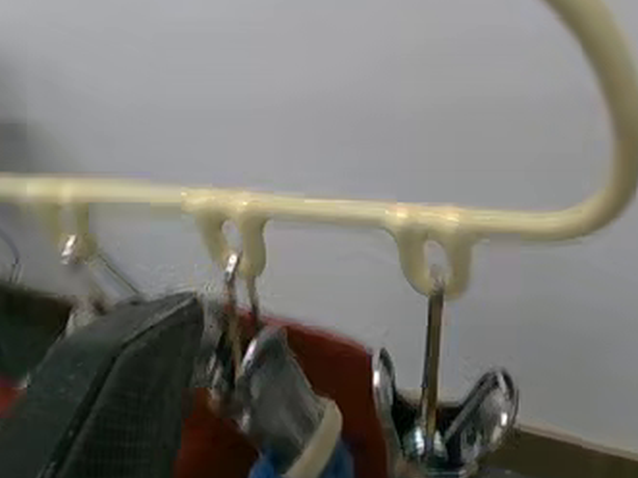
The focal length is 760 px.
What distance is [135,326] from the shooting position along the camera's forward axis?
0.289ft

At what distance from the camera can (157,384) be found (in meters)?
0.087

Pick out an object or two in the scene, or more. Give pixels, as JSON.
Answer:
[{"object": "end clip", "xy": [438, 436]}]

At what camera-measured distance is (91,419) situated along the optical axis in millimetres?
72

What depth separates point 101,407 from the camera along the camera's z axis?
74mm
